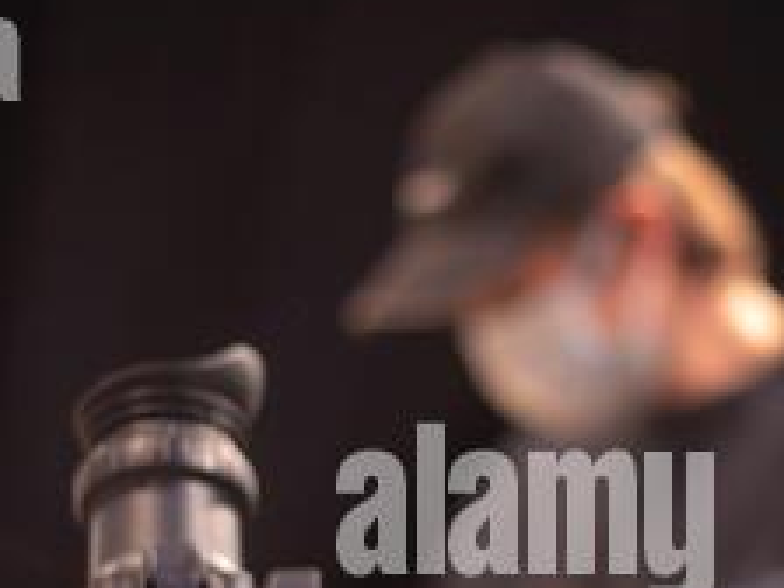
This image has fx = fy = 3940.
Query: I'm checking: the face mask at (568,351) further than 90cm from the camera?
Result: Yes
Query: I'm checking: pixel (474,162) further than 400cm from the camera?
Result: No
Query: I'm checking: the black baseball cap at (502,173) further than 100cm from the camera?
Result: Yes
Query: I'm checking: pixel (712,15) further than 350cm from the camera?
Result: No
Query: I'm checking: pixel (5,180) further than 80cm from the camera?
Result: Yes
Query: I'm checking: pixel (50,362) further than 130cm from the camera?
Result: Yes
